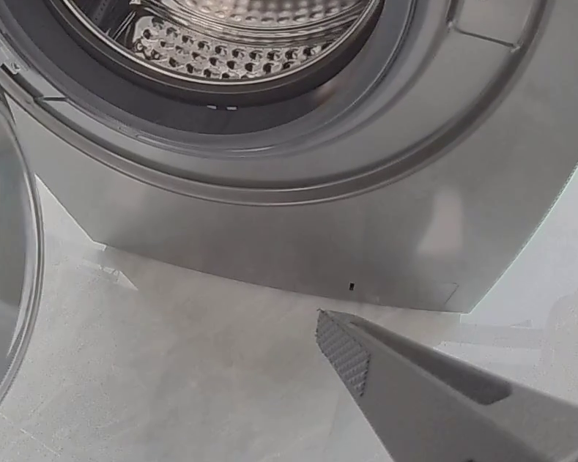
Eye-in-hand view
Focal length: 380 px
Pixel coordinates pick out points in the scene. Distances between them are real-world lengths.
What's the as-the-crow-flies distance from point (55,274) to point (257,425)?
16.8 in
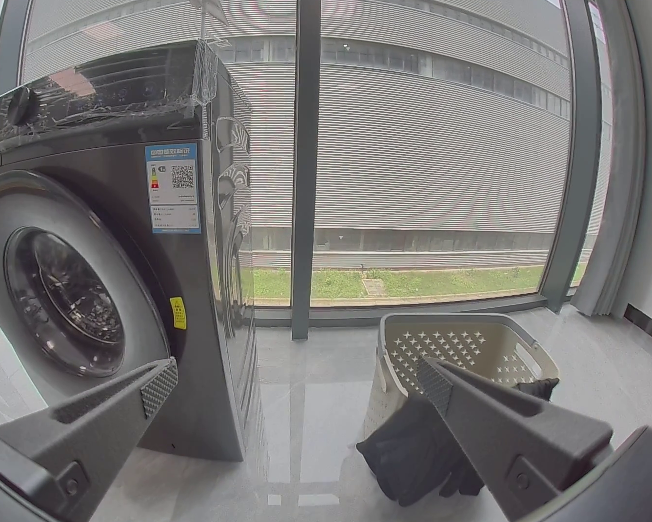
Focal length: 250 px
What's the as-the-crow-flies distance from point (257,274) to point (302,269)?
9.7 in
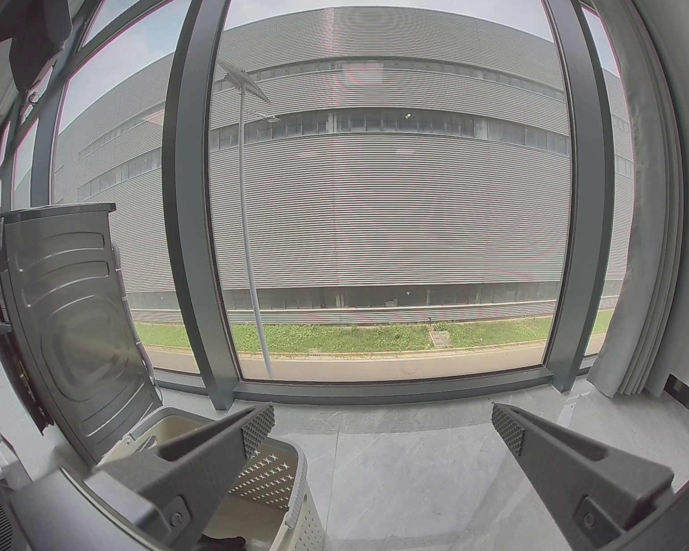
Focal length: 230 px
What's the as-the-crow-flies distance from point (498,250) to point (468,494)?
23.8 in
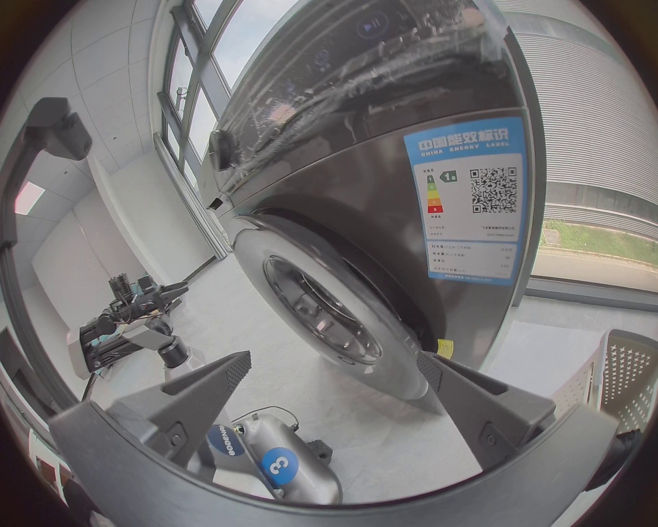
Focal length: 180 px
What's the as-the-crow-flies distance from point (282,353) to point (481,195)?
40.4 in
